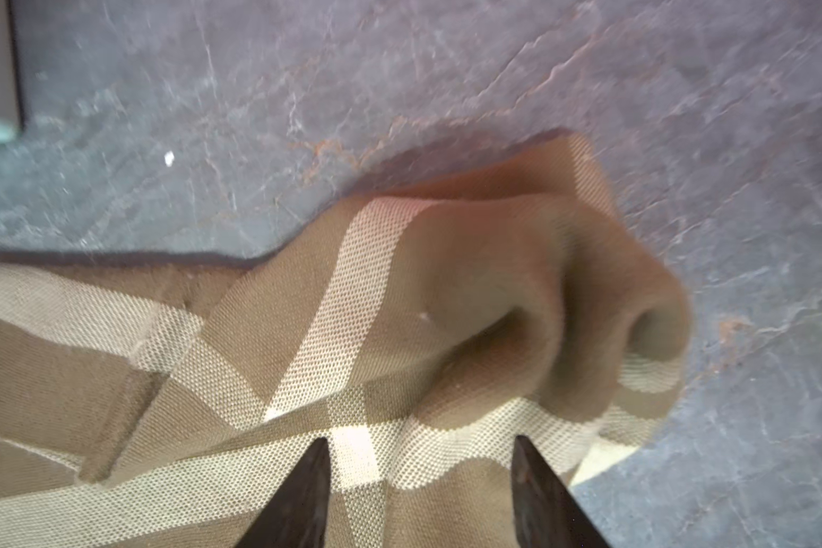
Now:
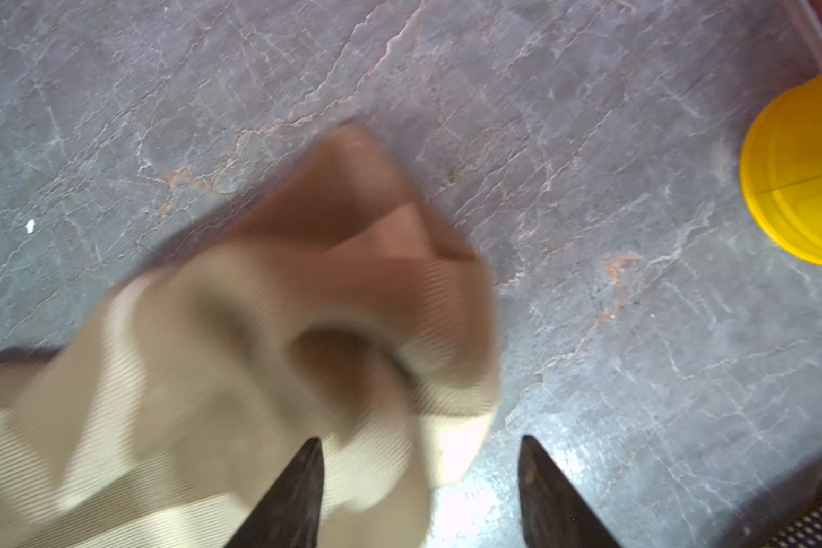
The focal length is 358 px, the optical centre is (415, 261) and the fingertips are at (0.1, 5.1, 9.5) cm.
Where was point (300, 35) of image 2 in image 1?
[469, 40]
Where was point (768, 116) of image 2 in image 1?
out of view
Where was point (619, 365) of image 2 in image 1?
[715, 417]
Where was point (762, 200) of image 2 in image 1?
out of view
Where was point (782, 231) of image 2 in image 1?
out of view
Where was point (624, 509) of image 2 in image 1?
out of view
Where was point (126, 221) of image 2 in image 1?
[268, 176]
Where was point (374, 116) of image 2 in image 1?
[528, 135]
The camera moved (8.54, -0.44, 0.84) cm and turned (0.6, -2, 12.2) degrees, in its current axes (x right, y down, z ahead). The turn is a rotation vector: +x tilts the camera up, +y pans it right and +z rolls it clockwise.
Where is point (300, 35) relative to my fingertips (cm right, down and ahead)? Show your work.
Same point in image 1: (469, 40)
Lens distortion: small
Corrected for the turn = (469, 40) rotated by (-0.6, 2, -12.2) degrees = (434, 37)
Parallax in x = 434 - 300 = 134 px
Pixels from centre = 434 - 415 = 19 px
Depth = (focal length · move right - pixels from centre · move ahead) / parallax = (358 · 8.54 - 19 · 0.84) / 134 = (3057.32 - 15.96) / 134 = 3041.36 / 134 = 22.7 cm
Right of the camera ≈ -7.4 cm
Down from the camera ≈ -13.4 cm
From the fingertips = (right, down, depth) - fingertips = (-7.4, -13.4, 22.7) - (0.1, 5.1, 9.5) = (-7.5, -18.5, 13.2) cm
Would the fingertips close on that exact spot? no
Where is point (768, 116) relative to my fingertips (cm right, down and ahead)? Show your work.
Same point in image 1: out of view, so can't triangulate
Depth by eye ≈ 18.4 cm
Right of the camera ≈ 18.2 cm
Down from the camera ≈ -7.0 cm
From the fingertips = (right, down, depth) - fingertips = (18.2, -7.0, 18.4) - (0.1, 5.1, 9.5) = (18.1, -12.1, 8.9) cm
Would the fingertips close on that exact spot? no
